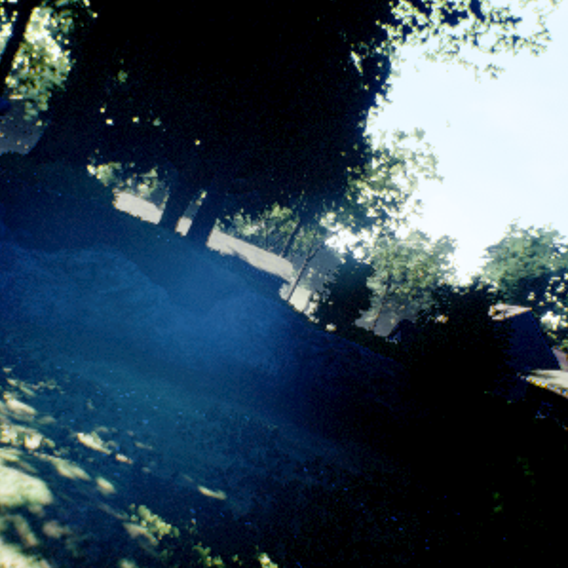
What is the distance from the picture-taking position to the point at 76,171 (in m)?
21.6

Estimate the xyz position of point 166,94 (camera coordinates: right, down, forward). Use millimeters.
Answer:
(-8270, -13299, 41929)

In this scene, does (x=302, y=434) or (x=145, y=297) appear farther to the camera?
(x=145, y=297)

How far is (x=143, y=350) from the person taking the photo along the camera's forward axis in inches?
635

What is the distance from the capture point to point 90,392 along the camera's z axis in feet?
34.4

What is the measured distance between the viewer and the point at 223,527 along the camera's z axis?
701 centimetres

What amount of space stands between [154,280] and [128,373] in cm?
515

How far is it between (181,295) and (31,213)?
4663 millimetres

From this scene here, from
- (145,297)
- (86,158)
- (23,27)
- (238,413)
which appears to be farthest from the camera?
(86,158)

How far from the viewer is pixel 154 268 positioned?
58.6 ft

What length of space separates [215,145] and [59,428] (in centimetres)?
3727

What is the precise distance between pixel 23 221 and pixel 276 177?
3483 centimetres

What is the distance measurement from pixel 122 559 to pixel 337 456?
28.3 feet

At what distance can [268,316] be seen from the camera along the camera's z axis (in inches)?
708

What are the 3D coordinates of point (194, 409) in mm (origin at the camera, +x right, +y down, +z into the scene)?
(-1820, 2497, 12339)

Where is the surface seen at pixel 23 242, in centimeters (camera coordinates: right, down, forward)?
(-674, -111, 1569)

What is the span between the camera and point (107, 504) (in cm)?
598

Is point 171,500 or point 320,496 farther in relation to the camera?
point 320,496

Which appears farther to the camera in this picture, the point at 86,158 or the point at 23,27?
the point at 86,158

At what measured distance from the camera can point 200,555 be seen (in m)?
5.60

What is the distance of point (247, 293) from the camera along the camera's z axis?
60.5 ft

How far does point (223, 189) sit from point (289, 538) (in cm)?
1483

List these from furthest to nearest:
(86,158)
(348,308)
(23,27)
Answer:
(348,308), (86,158), (23,27)
